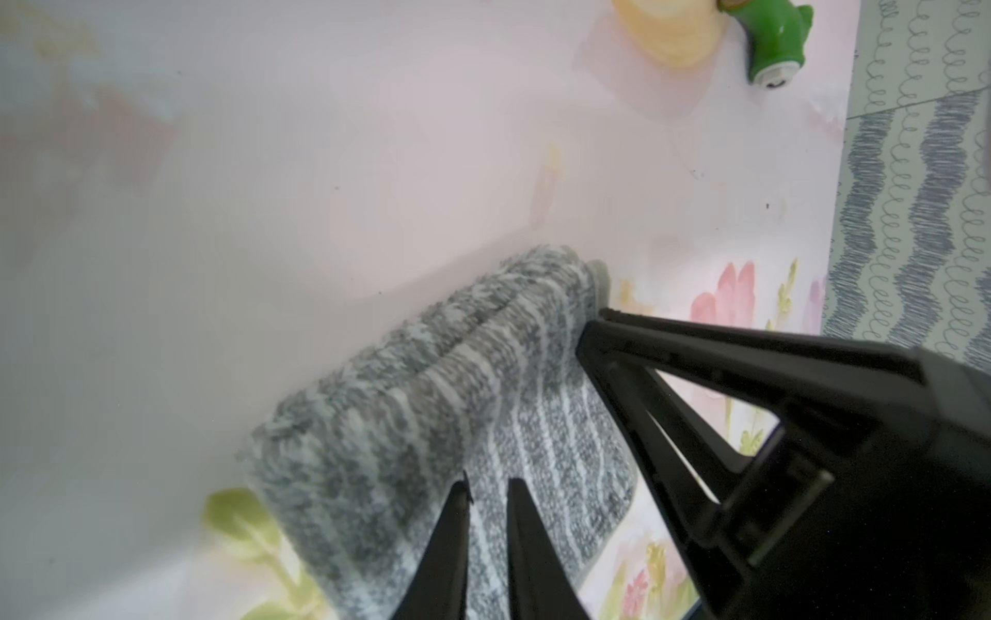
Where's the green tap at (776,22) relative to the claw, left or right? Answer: right
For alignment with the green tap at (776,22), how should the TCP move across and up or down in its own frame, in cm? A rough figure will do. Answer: 17 centimeters right, then 13 centimeters up
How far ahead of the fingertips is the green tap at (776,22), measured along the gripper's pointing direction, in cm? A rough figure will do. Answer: 18 centimeters
